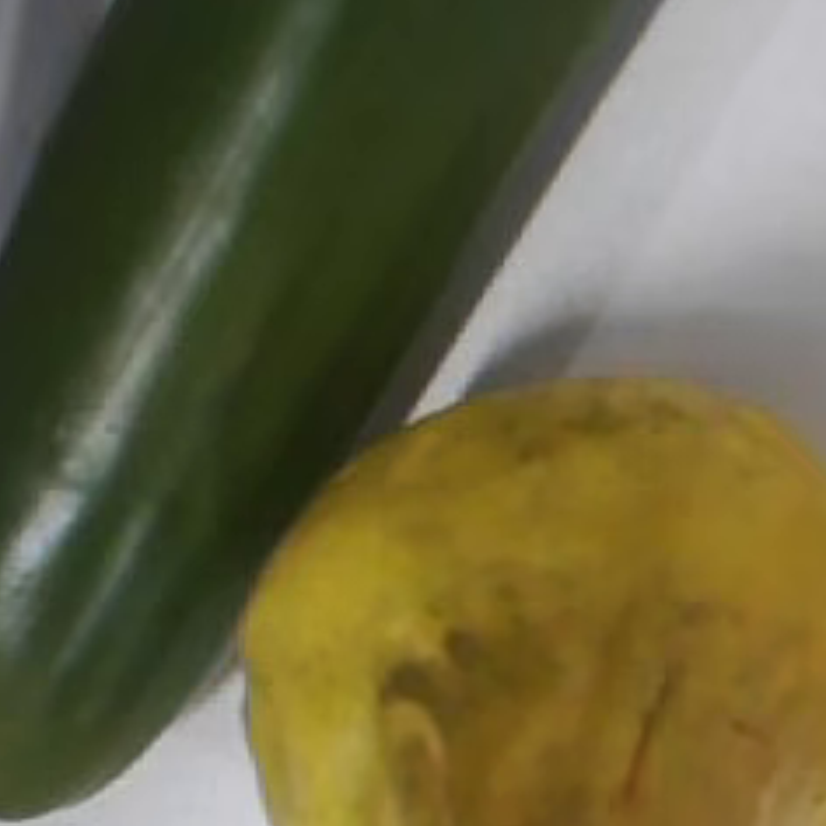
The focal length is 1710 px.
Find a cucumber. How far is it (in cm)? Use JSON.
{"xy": [246, 274], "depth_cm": 18.5}
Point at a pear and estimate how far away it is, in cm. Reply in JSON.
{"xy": [586, 694], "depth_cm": 14.8}
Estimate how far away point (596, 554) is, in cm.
15.8
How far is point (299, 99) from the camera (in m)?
0.179
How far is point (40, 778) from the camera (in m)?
0.211
